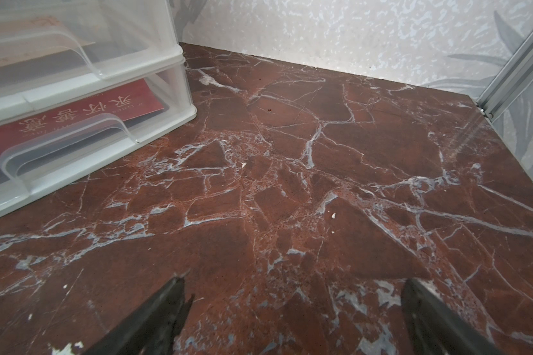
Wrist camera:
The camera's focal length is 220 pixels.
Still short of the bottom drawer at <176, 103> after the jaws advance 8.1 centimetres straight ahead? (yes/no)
Yes.
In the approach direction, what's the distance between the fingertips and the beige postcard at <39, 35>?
~10 centimetres.
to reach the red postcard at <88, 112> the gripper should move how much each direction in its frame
Left 18 centimetres / up 4 centimetres / forward 12 centimetres.
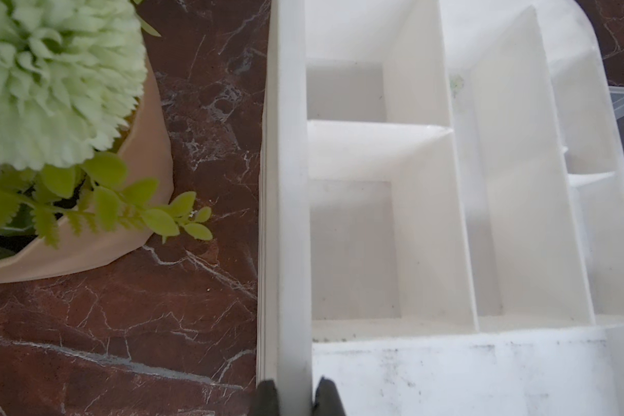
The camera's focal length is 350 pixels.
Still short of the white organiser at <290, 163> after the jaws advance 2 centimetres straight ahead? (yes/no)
Yes.
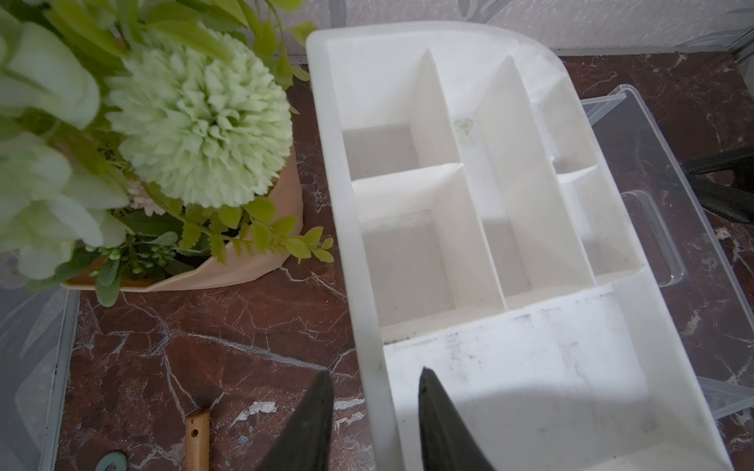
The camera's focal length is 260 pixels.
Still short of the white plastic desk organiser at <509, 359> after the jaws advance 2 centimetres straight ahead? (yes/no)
Yes.
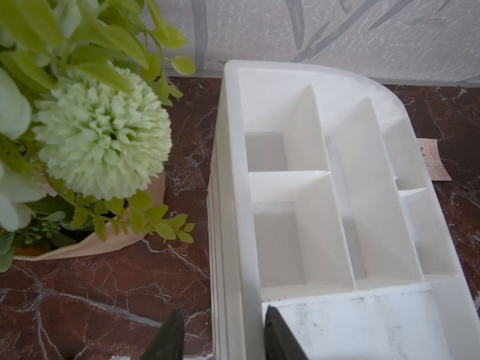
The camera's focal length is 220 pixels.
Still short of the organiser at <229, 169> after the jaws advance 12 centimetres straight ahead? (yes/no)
No.
